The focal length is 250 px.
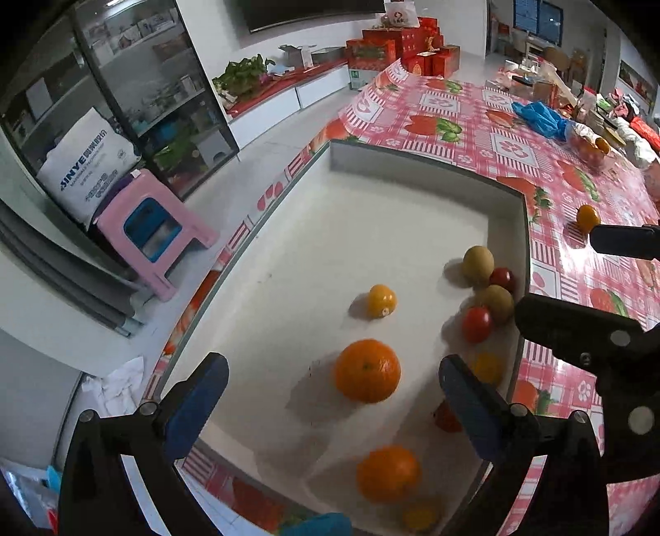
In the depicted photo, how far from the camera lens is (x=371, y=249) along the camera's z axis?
211mm

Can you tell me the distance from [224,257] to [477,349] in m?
0.205

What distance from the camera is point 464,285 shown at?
7.21 inches

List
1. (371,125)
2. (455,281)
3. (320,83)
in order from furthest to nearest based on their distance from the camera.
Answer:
(320,83) > (371,125) > (455,281)

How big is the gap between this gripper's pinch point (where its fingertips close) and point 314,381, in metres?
0.049

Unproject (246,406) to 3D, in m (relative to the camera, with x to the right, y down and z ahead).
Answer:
(-0.062, 0.089, 0.160)

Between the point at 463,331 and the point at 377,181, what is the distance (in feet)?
0.569

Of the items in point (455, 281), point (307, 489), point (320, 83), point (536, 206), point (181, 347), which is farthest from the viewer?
point (320, 83)

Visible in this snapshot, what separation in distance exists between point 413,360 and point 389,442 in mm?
58

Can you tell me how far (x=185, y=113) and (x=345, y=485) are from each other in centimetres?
146.8

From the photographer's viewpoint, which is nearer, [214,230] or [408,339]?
[408,339]

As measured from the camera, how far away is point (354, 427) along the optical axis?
0.145 metres

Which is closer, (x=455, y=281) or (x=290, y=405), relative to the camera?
(x=290, y=405)

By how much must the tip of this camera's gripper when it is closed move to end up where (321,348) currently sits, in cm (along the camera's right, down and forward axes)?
(-0.8, 1.2, 4.5)

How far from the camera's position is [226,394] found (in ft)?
0.544

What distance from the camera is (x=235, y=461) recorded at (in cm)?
12.1

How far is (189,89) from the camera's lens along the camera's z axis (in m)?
0.836

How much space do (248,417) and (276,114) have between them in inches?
65.72

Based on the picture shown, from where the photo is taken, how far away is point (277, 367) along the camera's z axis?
0.172 meters

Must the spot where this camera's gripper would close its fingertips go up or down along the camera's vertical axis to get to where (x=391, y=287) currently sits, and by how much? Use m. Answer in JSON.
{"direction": "up", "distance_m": 0.030}

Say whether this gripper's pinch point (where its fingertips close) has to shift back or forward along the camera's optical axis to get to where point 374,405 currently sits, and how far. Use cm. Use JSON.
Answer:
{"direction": "forward", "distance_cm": 2.1}

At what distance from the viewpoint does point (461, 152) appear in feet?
0.891

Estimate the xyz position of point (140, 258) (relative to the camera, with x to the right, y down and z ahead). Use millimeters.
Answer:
(-726, -89, 756)

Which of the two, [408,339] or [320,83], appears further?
[320,83]

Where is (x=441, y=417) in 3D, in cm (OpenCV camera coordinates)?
(6.6, 8.3, 12.9)

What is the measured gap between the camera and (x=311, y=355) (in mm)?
174

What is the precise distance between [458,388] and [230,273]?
0.168 meters
